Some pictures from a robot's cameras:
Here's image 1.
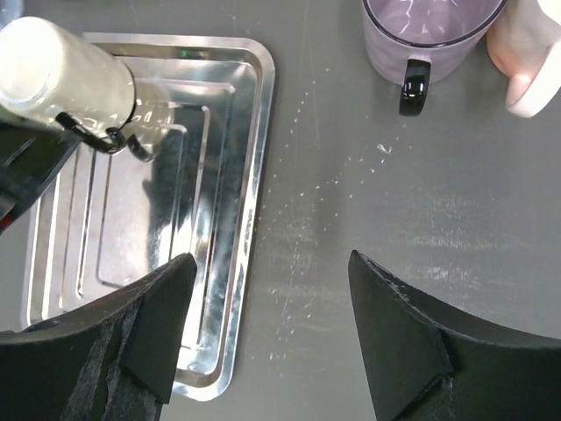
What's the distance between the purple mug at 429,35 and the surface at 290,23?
My estimate is 12.2 cm.
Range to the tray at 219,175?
Estimated at 33.2 cm.
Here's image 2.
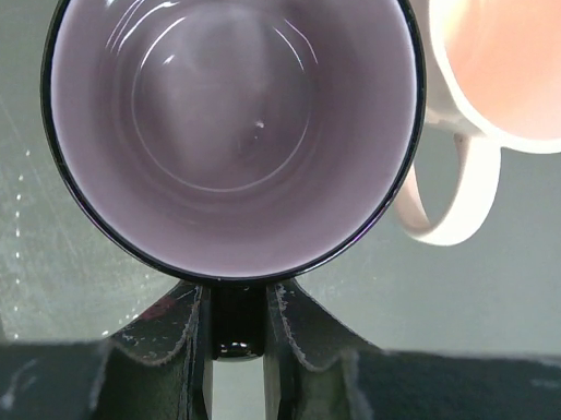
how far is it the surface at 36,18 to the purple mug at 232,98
Somewhere around 9.2 cm.
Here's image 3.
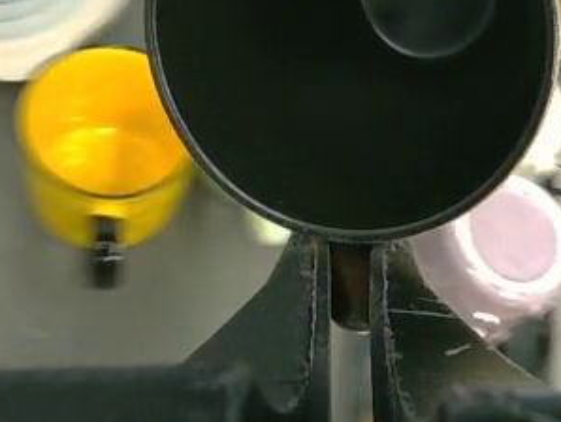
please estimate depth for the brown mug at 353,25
It's about 15.0 cm away.
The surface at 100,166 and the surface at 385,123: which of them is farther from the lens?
It would be the surface at 100,166.
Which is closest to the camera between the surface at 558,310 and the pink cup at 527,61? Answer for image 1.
The pink cup at 527,61 is nearer.
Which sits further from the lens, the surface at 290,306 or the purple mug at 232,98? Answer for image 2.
The purple mug at 232,98.
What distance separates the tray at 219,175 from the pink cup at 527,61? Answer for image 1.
25.6 cm or so.
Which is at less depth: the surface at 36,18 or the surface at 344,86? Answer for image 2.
The surface at 344,86, by the look of it.
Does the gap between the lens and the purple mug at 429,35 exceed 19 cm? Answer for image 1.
Yep
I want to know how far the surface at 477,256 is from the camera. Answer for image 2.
The depth is 25.2 cm.
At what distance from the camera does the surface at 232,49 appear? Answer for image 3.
It's roughly 12.6 cm from the lens.
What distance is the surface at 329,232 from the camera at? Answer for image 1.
The depth is 31.0 cm.
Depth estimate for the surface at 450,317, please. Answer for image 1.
Looks like 8.2 cm.
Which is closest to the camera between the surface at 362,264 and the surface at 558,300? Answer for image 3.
The surface at 362,264 is the nearer one.
